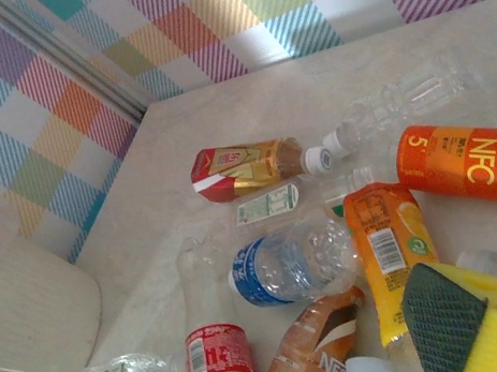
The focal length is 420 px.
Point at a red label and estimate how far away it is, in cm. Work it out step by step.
Pixel: (218, 348)
Edge pixels: (186, 357), (248, 347)
Apparent size = sqrt((248 - 186)^2 + (357 - 347)^2) = 63 px
Real size ≈ 5.9 cm
Distance from the camera = focal length * real size / apparent size = 420 * 5.9 / 63 = 39.3 cm
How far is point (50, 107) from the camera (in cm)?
86.3
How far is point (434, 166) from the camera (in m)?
0.34
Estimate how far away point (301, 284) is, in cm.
34.1
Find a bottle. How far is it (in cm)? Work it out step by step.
Pixel: (304, 262)
Edge pixels: (276, 232), (311, 300)
Apparent size = sqrt((311 - 276)^2 + (300 - 232)^2) = 76 px
Real size ≈ 6.4 cm
Distance from the camera = focal length * real size / apparent size = 420 * 6.4 / 76 = 35.4 cm
